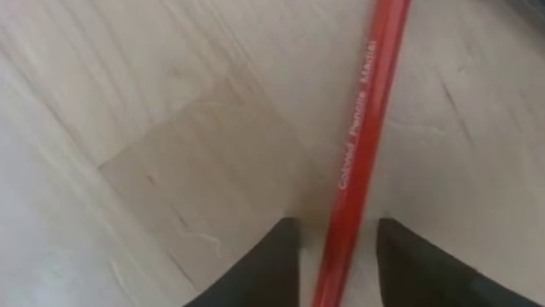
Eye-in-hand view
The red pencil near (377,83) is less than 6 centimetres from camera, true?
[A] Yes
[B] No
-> [B]
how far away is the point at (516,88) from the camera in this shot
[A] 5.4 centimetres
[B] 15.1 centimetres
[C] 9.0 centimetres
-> [C]
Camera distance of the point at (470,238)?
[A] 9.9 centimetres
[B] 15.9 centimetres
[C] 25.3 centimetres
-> [A]
